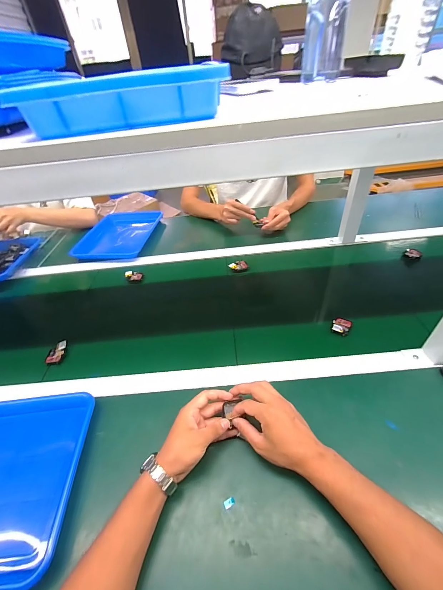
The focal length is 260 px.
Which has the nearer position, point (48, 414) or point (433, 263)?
point (48, 414)

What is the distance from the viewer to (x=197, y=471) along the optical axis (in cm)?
40.4

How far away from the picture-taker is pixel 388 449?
1.335 feet

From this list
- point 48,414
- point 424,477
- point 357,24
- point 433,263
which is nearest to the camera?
point 424,477

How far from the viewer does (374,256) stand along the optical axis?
2.580 ft

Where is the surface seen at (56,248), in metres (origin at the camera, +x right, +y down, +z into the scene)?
(-0.598, -0.170, 0.960)

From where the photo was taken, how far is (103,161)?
272mm

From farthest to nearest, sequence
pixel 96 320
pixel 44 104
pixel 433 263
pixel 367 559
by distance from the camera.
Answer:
1. pixel 96 320
2. pixel 433 263
3. pixel 367 559
4. pixel 44 104

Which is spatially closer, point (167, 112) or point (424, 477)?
point (167, 112)

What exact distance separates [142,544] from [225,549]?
105 mm

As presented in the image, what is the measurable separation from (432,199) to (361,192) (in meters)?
0.593

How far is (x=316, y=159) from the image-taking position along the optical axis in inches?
11.24

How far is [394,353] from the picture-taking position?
1.715 ft

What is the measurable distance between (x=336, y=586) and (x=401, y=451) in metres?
0.198

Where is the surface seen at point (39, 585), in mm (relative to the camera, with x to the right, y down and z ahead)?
(-220, 352, 320)

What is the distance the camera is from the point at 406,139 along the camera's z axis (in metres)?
0.273

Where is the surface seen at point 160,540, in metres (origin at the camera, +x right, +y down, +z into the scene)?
(-0.081, 0.324, 0.348)

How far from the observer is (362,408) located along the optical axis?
446 mm

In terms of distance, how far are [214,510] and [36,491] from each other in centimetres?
27.4

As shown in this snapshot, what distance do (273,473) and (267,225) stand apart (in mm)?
667

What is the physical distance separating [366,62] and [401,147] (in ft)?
0.979

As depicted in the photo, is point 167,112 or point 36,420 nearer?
point 167,112

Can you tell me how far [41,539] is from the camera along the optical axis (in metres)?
0.355
